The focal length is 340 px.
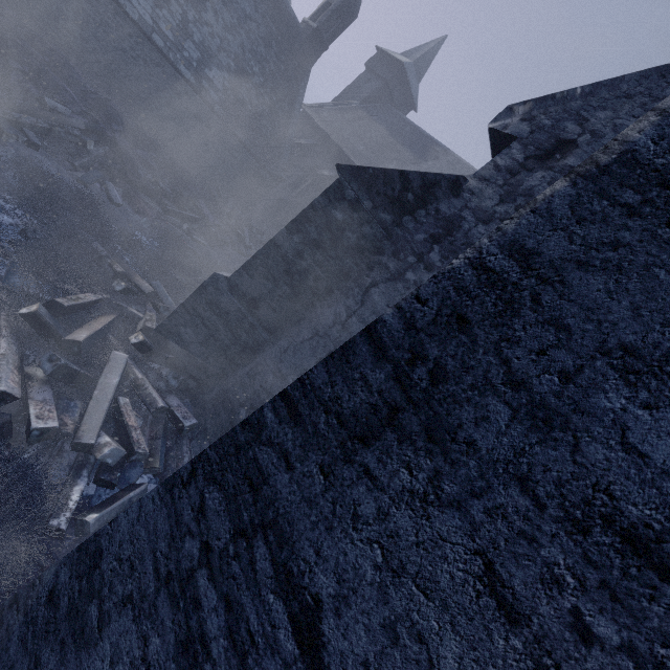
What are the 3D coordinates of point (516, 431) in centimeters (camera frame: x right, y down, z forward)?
(72, 38, 133)

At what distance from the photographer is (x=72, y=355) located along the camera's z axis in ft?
15.6

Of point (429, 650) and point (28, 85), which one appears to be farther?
point (28, 85)

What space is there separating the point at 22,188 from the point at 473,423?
852 cm

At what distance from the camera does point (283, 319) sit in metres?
5.48

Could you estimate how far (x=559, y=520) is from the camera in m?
1.18

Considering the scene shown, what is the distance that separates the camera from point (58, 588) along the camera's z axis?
2.30 metres

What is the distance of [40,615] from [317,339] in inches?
148

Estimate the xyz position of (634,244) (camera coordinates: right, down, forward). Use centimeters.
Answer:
(120, -36, 134)

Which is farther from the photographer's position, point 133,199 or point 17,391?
point 133,199

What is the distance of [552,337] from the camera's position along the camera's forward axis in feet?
4.50

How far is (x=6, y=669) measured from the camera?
2291 millimetres

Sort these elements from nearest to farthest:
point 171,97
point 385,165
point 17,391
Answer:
point 17,391, point 171,97, point 385,165

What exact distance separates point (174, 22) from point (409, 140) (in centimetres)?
1651

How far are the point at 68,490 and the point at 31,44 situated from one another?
12.4 meters

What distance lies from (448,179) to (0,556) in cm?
634

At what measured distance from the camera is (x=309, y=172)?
24547mm

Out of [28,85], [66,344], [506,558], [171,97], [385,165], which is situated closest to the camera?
[506,558]

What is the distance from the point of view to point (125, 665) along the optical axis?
1848 millimetres

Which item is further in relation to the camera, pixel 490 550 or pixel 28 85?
pixel 28 85

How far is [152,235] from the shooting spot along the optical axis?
9227 mm

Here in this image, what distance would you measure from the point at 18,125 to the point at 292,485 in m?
9.92

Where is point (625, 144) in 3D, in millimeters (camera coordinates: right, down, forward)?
(1277, -835, 1473)
